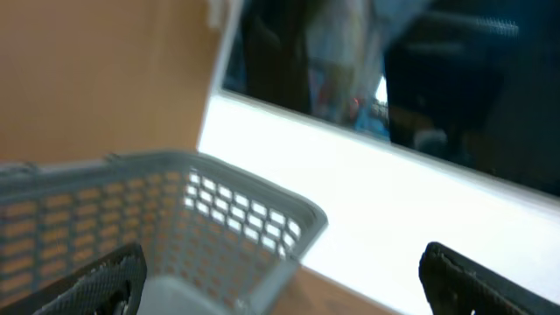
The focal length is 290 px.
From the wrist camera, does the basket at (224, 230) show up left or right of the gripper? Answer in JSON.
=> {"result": "left"}
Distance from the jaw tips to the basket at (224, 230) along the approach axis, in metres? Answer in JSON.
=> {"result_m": 0.296}
